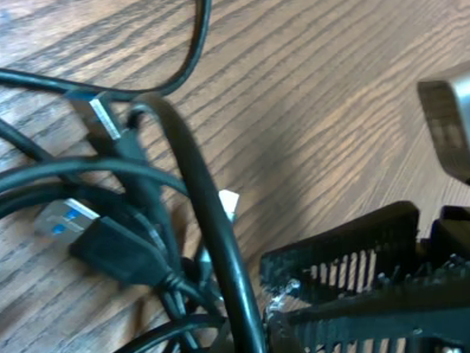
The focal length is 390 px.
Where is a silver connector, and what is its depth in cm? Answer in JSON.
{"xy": [65, 218], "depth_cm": 11.5}
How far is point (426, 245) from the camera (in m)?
0.182
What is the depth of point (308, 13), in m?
0.247
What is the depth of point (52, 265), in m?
0.127
